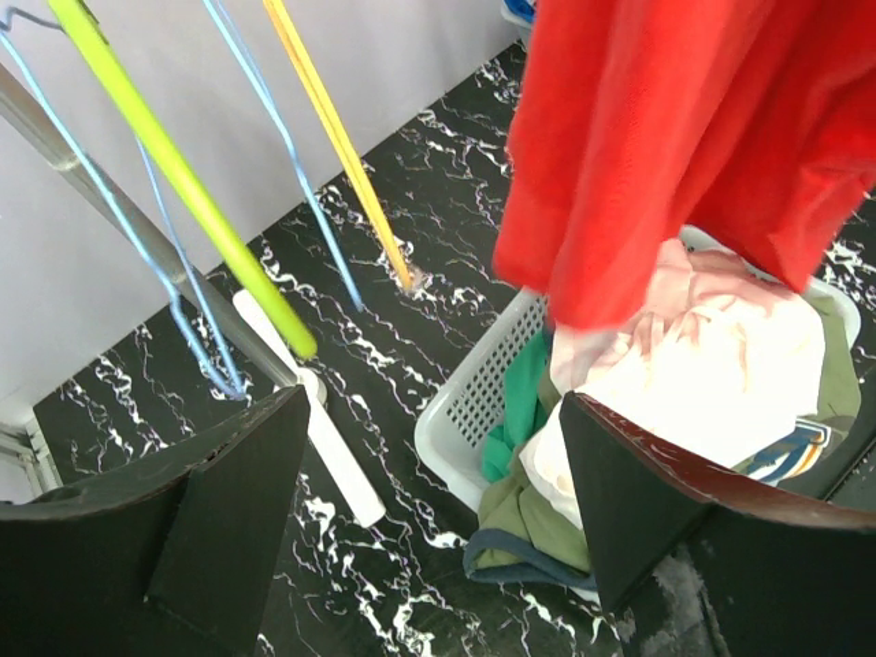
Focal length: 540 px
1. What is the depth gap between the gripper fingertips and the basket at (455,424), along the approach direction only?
18.7 centimetres.
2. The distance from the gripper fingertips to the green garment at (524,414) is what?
37.4 centimetres.
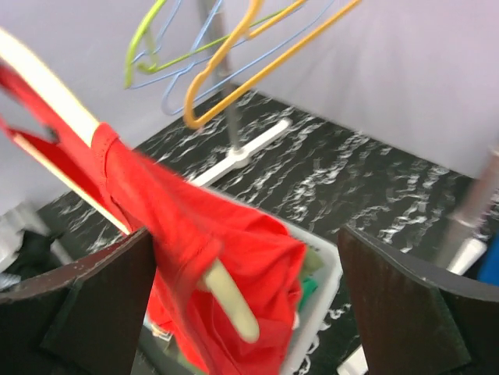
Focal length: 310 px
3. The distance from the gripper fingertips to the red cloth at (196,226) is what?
2.6 centimetres.
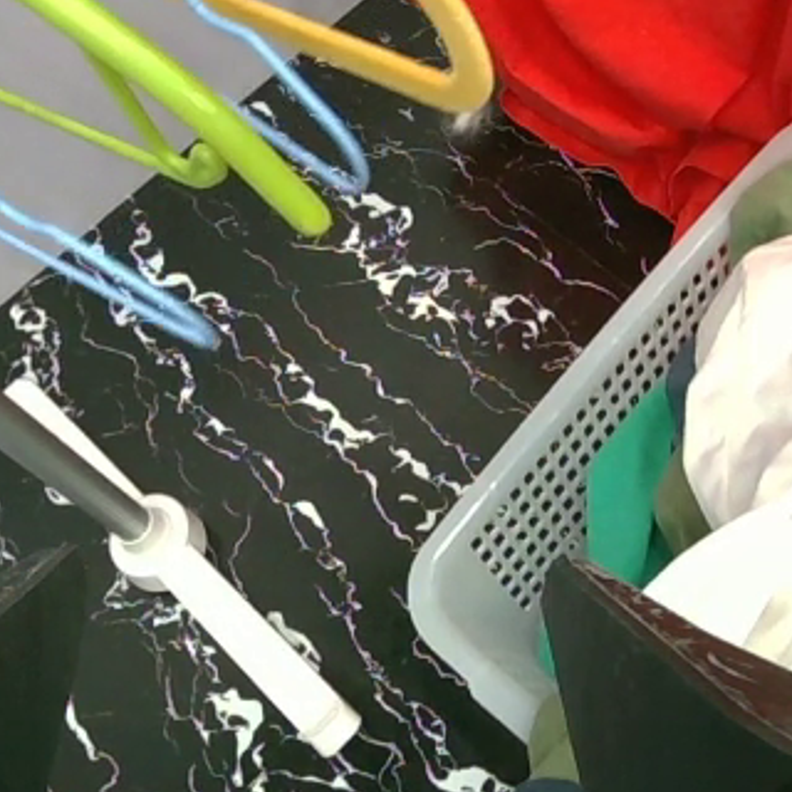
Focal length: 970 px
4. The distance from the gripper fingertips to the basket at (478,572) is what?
34.3 centimetres.
